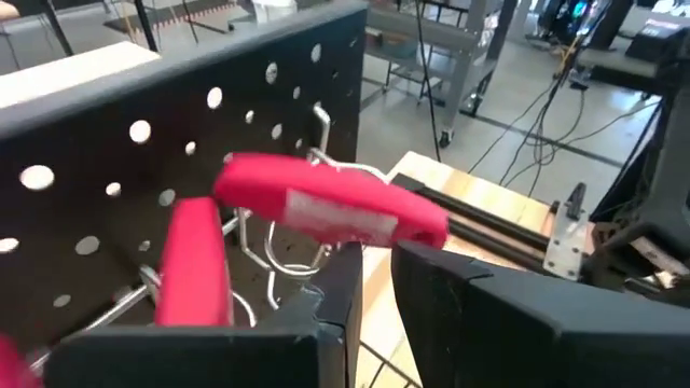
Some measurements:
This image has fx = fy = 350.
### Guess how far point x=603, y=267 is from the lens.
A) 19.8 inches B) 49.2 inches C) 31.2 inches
A

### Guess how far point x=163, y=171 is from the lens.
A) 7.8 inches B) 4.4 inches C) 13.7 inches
B

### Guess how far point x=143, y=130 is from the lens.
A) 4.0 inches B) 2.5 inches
A

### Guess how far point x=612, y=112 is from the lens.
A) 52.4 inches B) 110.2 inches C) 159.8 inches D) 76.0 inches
B

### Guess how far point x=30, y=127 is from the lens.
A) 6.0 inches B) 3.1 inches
B

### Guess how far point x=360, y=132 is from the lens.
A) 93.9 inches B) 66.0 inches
A

